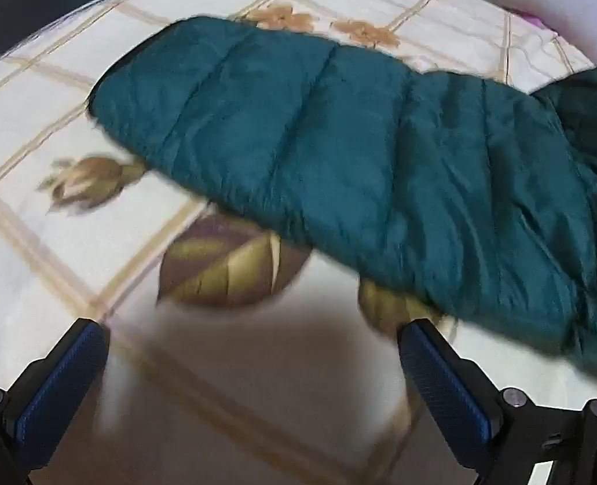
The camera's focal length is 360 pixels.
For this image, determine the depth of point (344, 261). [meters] 0.105 m
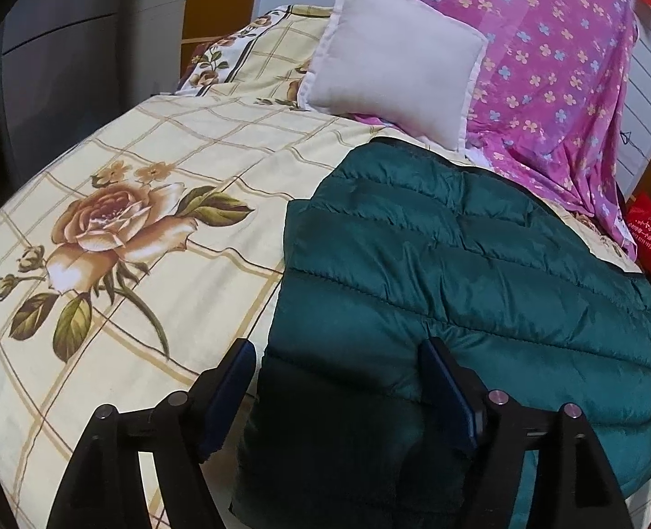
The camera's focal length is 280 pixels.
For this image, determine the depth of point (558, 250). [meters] 0.128 m
